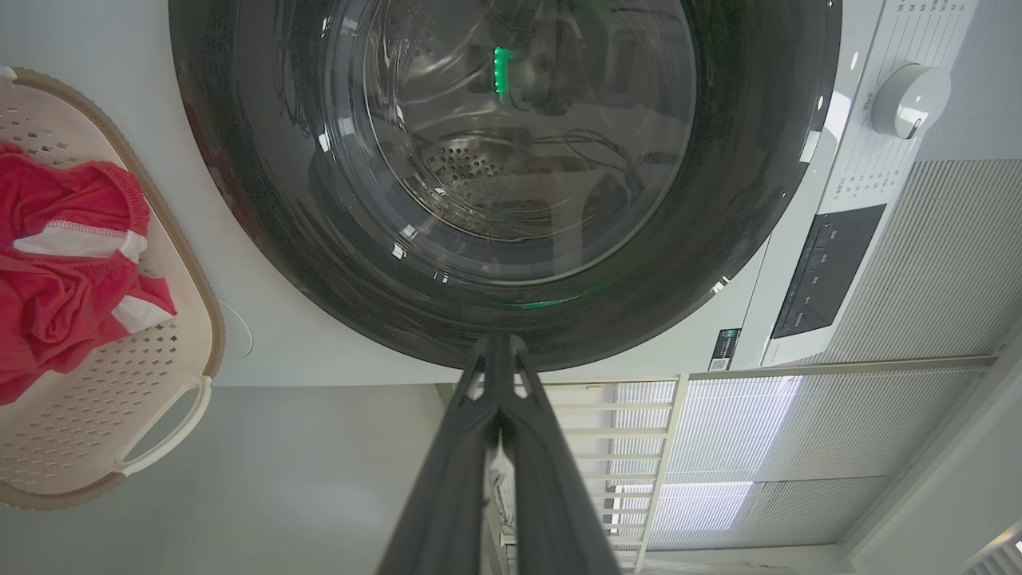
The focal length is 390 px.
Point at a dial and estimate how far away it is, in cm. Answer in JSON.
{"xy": [909, 100], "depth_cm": 30.1}
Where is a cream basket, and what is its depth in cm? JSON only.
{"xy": [120, 382], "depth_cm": 38.0}
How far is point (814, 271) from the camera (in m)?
0.408
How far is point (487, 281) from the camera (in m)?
0.407
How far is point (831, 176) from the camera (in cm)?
34.8
